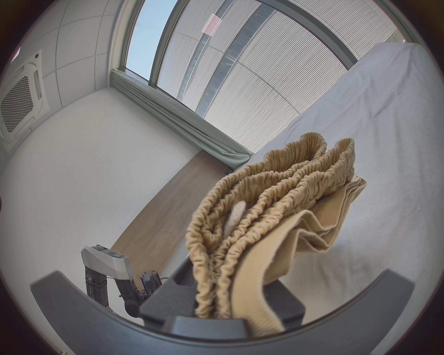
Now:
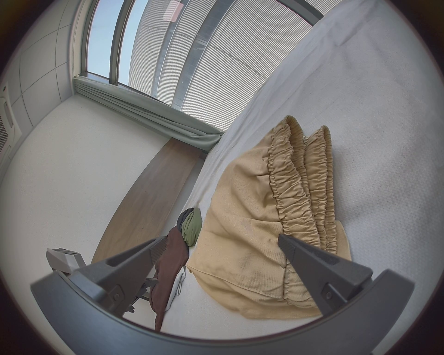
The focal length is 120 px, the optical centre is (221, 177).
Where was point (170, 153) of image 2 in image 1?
[199, 164]
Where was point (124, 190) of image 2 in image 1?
[152, 192]
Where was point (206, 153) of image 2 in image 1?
[231, 169]
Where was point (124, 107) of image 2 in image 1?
[160, 112]
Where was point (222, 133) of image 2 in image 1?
[251, 154]
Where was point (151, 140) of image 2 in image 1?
[181, 148]
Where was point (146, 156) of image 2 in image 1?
[176, 163]
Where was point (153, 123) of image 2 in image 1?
[187, 133]
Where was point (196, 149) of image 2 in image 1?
[224, 165]
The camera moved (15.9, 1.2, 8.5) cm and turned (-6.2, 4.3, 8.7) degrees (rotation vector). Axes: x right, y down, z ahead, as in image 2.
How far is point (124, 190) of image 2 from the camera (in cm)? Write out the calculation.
Match in image 1: (152, 192)
Lens distortion: too large to triangulate
Estimated depth ≈ 83.0 cm
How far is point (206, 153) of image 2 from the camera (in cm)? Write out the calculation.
Match in image 1: (231, 169)
Lens distortion: small
Corrected for the turn = (231, 169) rotated by (6.2, -4.3, -8.7) degrees = (220, 155)
Shift in x = 220 - 206 = 14 px
Pixels from centre = 220 - 221 = -1 px
Depth = (focal length * move right - pixels from centre * move ahead) / shift = (120 * 15.9 - (-1) * 8.5) / 14 = (1908 - (-8.5)) / 14 = 1916.5 / 14 = 136.9 cm
